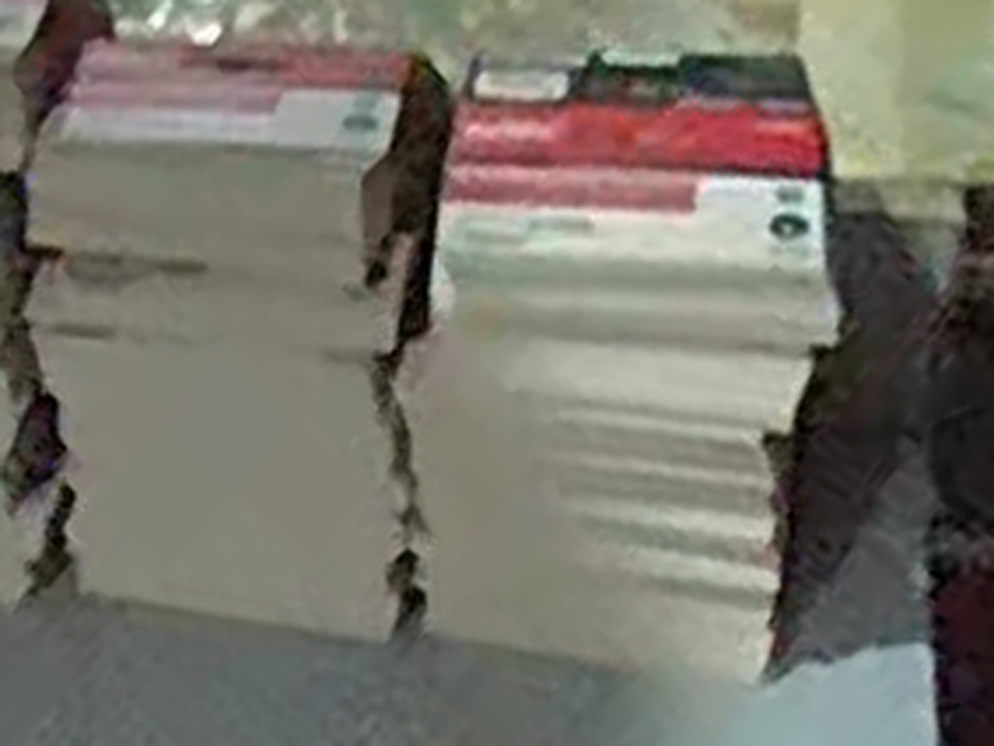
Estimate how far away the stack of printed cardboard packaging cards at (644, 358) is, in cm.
60.3
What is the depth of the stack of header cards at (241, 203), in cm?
63.1
